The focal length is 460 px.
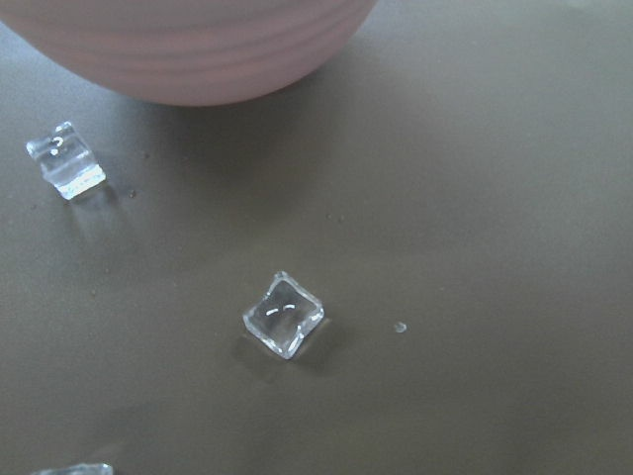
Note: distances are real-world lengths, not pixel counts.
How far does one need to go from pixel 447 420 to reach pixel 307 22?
14.6 cm

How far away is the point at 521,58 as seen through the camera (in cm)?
24.2

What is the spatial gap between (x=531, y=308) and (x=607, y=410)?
44 mm

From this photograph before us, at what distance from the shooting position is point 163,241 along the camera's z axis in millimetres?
198

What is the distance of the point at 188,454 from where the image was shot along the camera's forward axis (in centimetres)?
16.1

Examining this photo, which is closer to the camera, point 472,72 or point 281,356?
point 281,356

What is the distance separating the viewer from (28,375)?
0.570ft

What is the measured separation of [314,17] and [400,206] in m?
0.087

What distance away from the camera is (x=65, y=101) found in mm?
233

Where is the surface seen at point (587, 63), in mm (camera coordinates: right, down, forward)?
(142, -92, 240)

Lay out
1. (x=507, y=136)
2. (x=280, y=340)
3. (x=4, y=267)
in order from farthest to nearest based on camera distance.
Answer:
(x=507, y=136)
(x=4, y=267)
(x=280, y=340)

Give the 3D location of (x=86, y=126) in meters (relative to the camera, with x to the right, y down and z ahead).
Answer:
(-0.113, -0.056, 0.226)

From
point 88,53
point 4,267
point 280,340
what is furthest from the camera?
point 4,267

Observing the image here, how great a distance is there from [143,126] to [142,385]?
124mm

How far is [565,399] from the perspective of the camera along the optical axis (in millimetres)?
168

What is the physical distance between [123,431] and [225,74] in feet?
0.434

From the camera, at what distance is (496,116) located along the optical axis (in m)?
0.226

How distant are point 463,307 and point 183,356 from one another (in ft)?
0.365

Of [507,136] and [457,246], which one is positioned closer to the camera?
[457,246]

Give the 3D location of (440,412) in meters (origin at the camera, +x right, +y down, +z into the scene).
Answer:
(0.045, 0.062, 0.167)

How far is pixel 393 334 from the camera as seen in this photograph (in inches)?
7.05

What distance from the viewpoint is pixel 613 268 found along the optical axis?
0.624 feet

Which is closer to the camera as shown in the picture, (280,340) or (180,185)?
(280,340)
